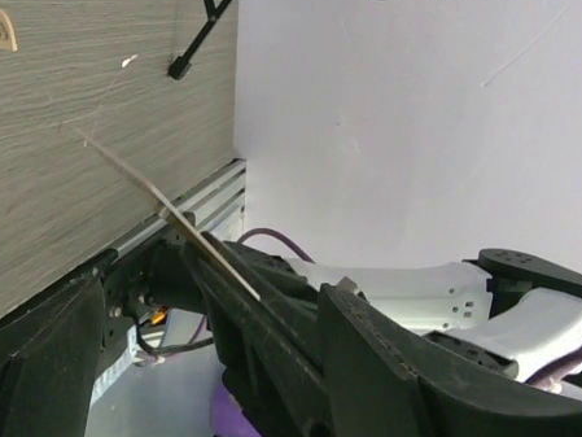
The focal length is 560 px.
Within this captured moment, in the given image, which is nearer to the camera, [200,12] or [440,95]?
[200,12]

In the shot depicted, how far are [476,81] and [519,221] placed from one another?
0.606 ft

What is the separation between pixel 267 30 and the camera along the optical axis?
2.419 ft

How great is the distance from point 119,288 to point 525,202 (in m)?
0.515

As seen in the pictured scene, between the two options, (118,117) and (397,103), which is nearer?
(118,117)

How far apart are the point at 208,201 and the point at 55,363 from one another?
59.3 centimetres

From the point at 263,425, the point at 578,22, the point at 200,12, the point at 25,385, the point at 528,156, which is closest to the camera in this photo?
the point at 25,385

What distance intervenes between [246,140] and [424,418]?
2.404 feet

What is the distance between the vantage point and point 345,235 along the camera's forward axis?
0.806m

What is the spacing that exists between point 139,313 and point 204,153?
0.222 m

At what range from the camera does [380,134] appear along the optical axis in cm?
75.0

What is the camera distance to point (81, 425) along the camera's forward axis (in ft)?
0.404

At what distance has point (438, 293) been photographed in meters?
0.529

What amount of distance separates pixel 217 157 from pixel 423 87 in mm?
270

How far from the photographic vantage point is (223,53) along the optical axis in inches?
26.42

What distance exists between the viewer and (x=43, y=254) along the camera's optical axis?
0.380m

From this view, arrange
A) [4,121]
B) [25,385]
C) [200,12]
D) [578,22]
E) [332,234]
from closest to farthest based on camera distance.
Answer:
[25,385]
[4,121]
[200,12]
[578,22]
[332,234]

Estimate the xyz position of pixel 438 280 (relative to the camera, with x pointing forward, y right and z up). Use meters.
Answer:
(0.542, 0.135, -0.058)

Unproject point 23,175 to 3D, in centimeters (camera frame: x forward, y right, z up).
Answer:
(34.8, -17.5, 2.8)

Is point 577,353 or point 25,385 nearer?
point 25,385

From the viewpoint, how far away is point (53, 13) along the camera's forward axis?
1.154 ft

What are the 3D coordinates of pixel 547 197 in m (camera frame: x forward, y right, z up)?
(0.730, 0.310, 0.025)

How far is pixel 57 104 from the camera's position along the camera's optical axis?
1.220 ft
